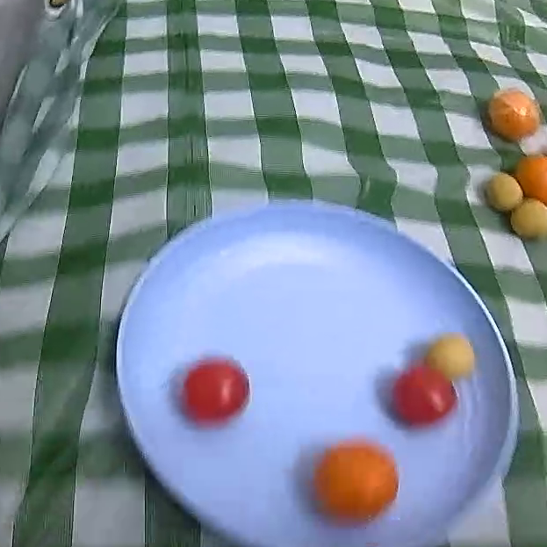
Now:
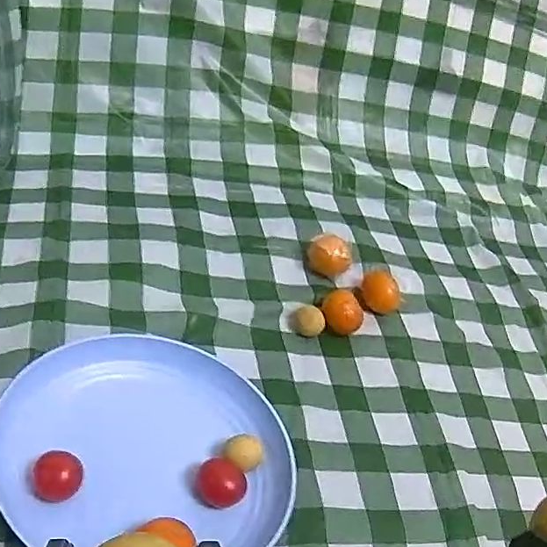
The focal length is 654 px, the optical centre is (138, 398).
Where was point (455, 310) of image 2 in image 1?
out of view
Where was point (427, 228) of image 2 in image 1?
out of view
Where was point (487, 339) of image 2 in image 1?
out of view
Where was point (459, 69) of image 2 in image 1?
out of view
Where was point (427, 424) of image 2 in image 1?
out of view
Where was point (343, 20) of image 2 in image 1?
out of view
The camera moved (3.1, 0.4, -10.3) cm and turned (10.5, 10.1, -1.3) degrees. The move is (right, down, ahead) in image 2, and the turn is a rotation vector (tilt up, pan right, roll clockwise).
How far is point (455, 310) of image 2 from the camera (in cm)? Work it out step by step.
Match in image 1: out of view, so can't triangulate
Depth by eye: about 56.9 cm
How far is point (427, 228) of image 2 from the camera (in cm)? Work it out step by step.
Match in image 1: out of view, so can't triangulate
Depth by eye: about 64.6 cm
